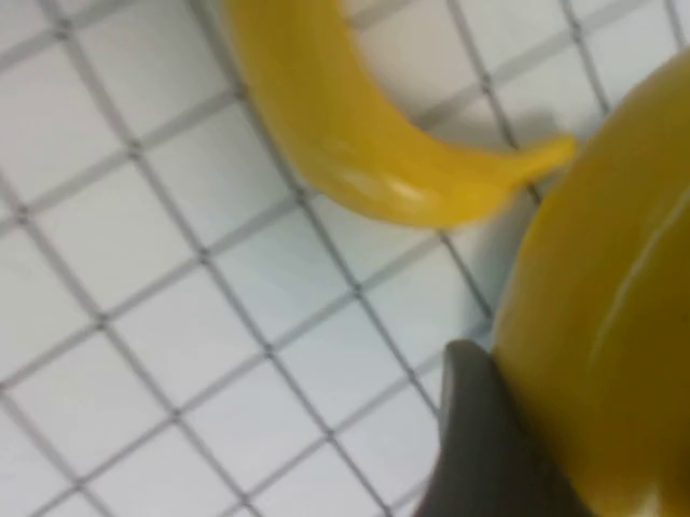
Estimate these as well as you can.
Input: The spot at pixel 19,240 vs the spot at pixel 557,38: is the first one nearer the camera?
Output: Yes.
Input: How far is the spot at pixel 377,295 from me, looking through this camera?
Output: The camera depth at the spot at pixel 377,295 is 26.1 centimetres.
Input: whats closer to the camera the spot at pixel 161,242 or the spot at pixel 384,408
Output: The spot at pixel 161,242 and the spot at pixel 384,408 differ in depth, and the closer of them is the spot at pixel 161,242.
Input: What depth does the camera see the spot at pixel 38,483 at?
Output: The z-distance from the camera to the spot at pixel 38,483 is 23.8 centimetres.
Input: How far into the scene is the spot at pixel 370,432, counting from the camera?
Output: The spot at pixel 370,432 appears at a camera distance of 27.1 centimetres.
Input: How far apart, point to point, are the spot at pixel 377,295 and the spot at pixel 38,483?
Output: In the real scene, the spot at pixel 377,295 and the spot at pixel 38,483 are separated by 14.3 centimetres, point to point.
